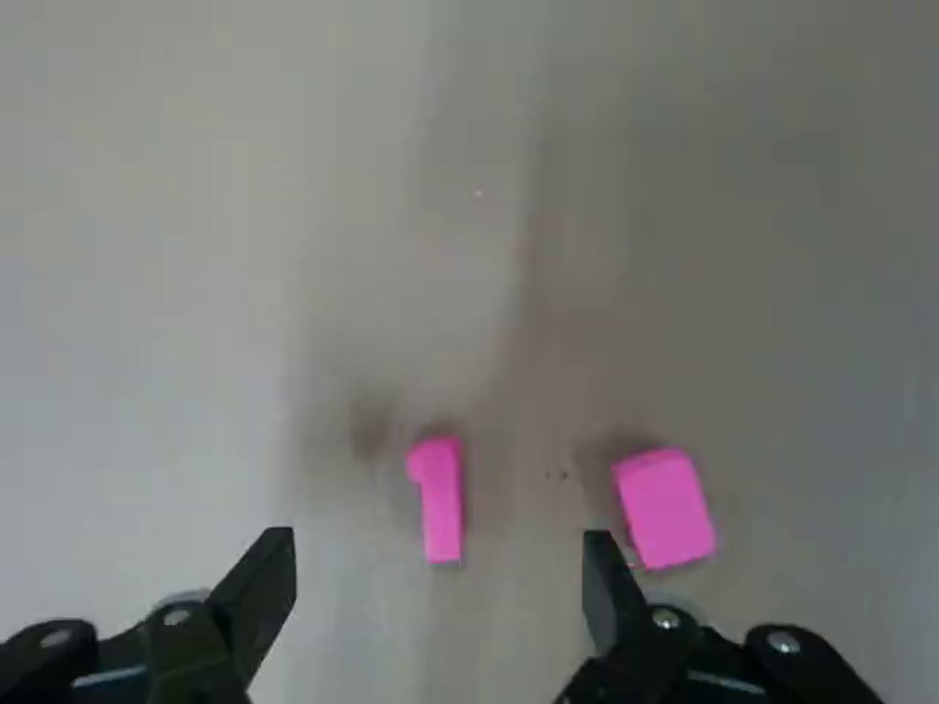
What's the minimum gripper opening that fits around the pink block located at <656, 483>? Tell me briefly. The pink block located at <656, 483> is approximately 2.4 centimetres in width.
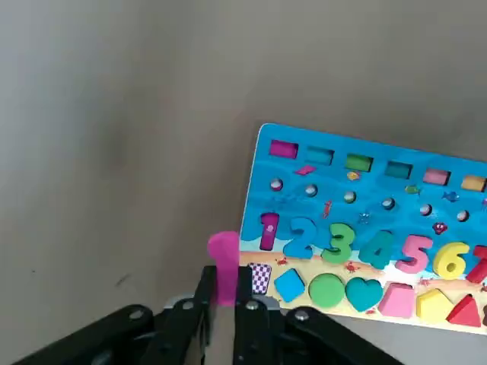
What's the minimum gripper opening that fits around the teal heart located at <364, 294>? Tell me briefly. The teal heart located at <364, 294> is approximately 3.4 centimetres in width.
